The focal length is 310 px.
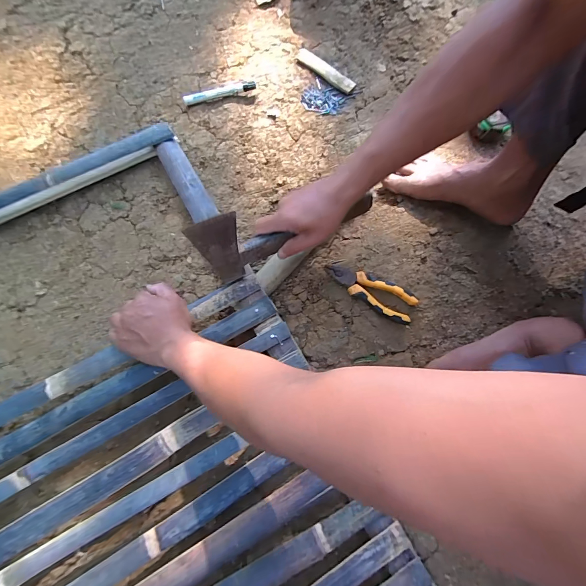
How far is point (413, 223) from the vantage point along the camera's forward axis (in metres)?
0.540

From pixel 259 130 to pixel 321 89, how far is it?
0.164 meters

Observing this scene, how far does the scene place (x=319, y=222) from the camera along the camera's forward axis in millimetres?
412

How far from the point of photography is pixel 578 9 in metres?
0.255

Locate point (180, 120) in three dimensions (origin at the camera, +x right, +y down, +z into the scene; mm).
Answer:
(-223, -340, 618)

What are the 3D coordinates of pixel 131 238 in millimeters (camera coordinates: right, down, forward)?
(-287, -96, 554)

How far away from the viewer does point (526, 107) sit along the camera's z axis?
39.6 centimetres

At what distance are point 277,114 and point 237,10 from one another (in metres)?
0.323

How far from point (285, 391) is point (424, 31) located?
84.4 cm

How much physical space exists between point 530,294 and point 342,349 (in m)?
0.338

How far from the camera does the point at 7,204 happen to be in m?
0.526

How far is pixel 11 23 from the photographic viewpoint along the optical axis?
0.698 metres

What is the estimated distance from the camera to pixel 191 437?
0.433m

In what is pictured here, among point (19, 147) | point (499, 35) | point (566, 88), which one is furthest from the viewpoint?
point (19, 147)

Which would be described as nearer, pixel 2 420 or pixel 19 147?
pixel 2 420

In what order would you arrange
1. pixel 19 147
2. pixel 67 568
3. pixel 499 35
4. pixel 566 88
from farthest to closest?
pixel 19 147 > pixel 67 568 > pixel 566 88 > pixel 499 35

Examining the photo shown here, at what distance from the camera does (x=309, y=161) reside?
1.947ft

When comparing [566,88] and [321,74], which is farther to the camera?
[321,74]

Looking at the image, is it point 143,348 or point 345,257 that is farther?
point 345,257

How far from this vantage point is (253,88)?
627 millimetres

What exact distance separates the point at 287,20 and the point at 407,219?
550mm

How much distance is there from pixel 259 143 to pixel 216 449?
0.533 meters

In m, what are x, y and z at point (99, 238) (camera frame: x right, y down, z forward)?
(-0.343, -0.096, 0.554)
